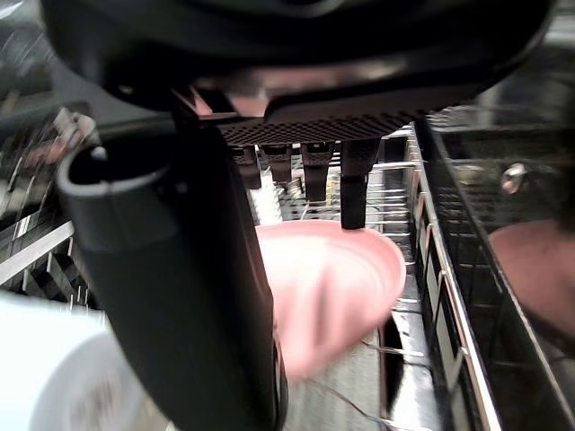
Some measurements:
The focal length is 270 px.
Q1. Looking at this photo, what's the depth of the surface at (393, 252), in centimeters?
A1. I'd estimate 20.7 centimeters.

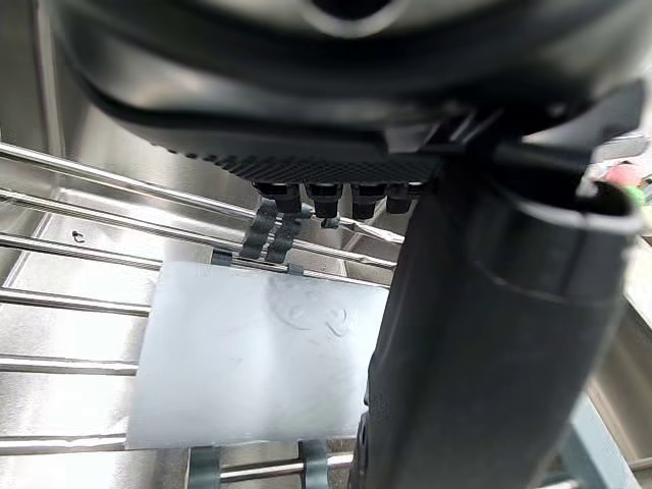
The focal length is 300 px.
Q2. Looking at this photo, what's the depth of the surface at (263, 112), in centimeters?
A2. I'd estimate 4.9 centimeters.

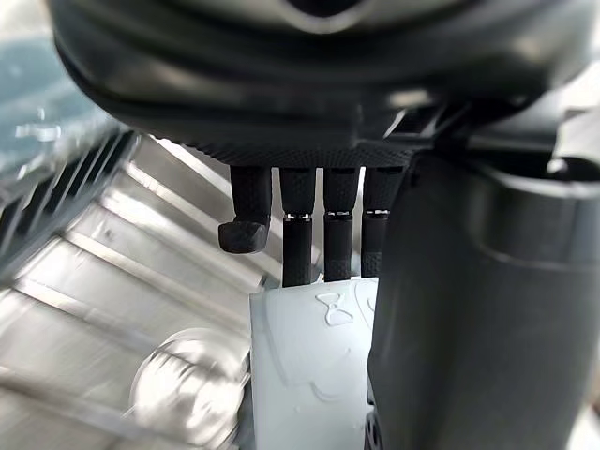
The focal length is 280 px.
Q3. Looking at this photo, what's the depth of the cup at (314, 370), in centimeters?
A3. I'd estimate 9.5 centimeters.

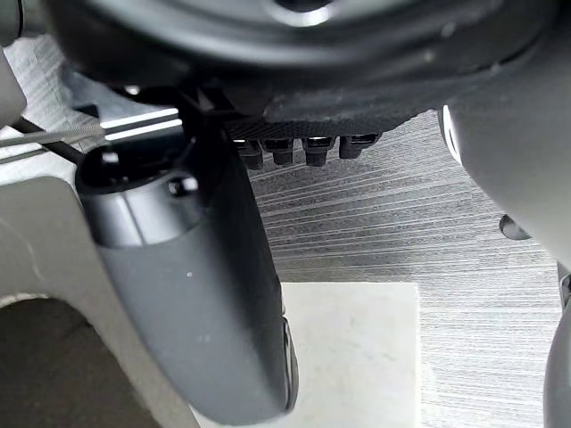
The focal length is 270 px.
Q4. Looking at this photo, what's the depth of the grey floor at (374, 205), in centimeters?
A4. I'd estimate 70.0 centimeters.

